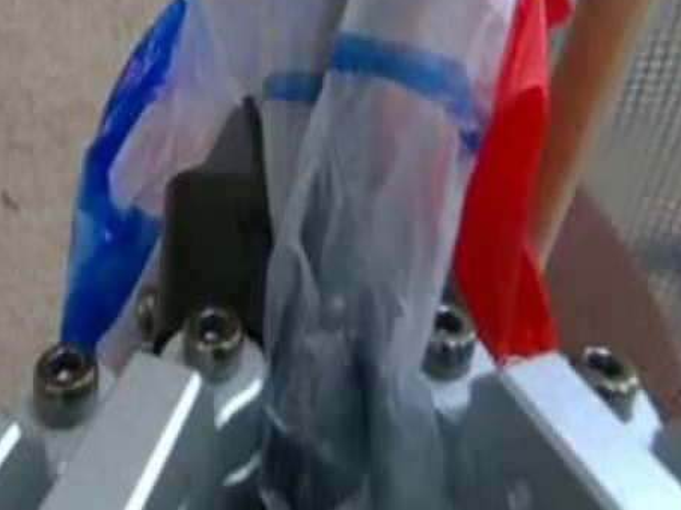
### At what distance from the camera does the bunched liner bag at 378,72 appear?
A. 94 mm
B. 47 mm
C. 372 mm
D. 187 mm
A

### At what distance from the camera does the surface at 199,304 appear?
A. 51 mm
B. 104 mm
B

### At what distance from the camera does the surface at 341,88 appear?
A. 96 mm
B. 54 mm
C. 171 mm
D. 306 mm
A

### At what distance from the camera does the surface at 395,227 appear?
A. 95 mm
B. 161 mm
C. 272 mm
A

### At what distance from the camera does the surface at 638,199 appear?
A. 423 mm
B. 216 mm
B

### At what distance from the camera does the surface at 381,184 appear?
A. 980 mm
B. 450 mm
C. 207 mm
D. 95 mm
D

